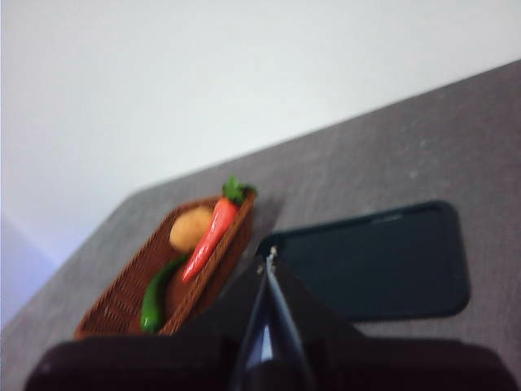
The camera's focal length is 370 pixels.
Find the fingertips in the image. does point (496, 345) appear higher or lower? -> lower
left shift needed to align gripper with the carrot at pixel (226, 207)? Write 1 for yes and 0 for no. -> 1
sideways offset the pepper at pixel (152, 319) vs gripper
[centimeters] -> left: 14.9 cm
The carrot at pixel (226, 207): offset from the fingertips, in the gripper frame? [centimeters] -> left: 6.2 cm / down: 15.1 cm / forward: 41.5 cm
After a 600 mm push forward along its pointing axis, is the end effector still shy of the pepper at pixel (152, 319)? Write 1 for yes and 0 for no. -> 0
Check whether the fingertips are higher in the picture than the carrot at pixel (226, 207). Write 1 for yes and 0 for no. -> 0
